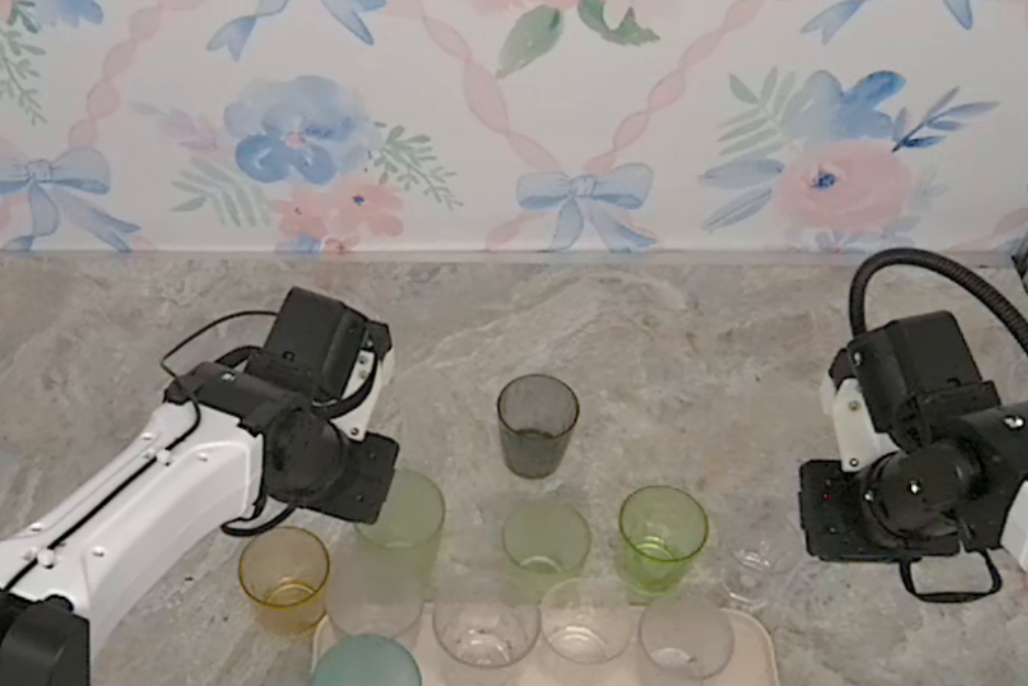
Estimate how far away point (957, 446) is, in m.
0.608
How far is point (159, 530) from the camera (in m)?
0.559
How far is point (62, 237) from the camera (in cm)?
126.7
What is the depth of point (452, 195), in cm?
123.4
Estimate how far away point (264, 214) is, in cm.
124.6
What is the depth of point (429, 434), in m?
1.103
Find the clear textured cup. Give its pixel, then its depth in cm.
(586, 624), 95.0 cm
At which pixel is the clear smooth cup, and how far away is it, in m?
(484, 629), 0.955 m
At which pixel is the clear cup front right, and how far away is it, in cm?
(764, 562), 99.9 cm
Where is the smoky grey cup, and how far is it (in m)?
(535, 412), 1.108 m
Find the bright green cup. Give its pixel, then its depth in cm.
(661, 531), 101.8 cm
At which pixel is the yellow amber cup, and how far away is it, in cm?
(284, 571), 99.4 cm
